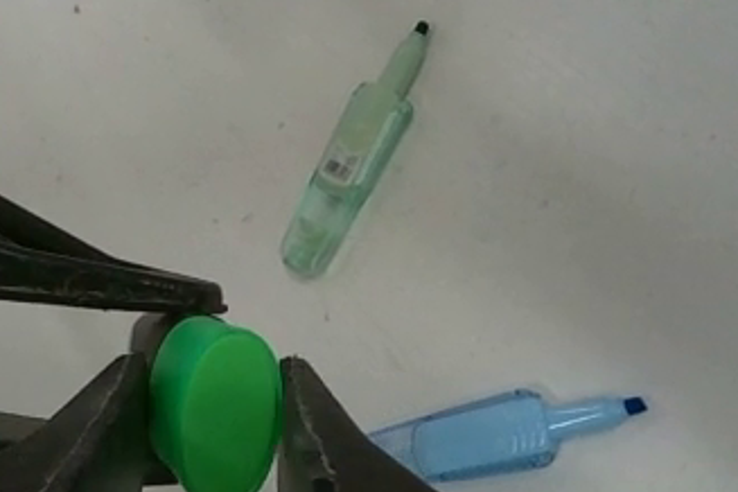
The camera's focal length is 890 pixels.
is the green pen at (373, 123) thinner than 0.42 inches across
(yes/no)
no
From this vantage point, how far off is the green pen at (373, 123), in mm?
Its depth is about 361 millimeters.
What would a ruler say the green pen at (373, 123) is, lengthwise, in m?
Probably 0.115 meters.
